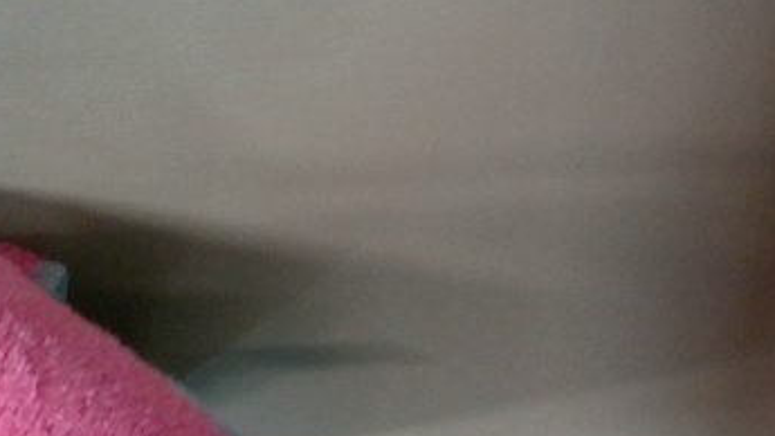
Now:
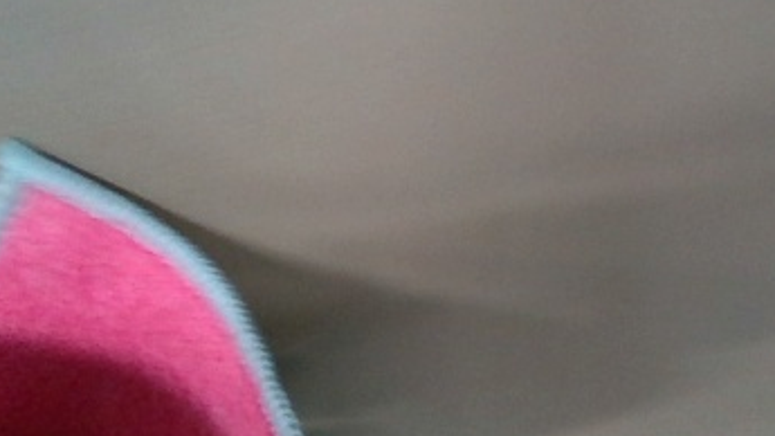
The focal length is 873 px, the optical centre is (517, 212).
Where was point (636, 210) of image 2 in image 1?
[288, 168]
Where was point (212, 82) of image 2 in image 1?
out of view
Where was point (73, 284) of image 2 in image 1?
out of view
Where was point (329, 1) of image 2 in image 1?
out of view
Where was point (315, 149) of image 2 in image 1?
out of view
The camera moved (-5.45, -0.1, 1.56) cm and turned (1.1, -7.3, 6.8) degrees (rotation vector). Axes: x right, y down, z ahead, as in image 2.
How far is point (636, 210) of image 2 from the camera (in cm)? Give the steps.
In image 1: (288, 168)
Lens distortion: small
Without the rotation = (288, 168) rotated by (-1.1, 7.3, -6.8) degrees = (401, 206)
Parallax in x = 401 - 636 = -235 px
Pixels from centre = 401 - 517 = -116 px
Depth = (focal length * move right - pixels from centre * move ahead) / parallax = (873 * (-5.45) - (-116) * 1.56) / (-235) = (-4757.85 - (-180.96)) / (-235) = -4576.89 / (-235) = 19.5 cm
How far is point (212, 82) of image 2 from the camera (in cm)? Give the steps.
In image 1: out of view, so can't triangulate
Estimated depth ≈ 17.2 cm
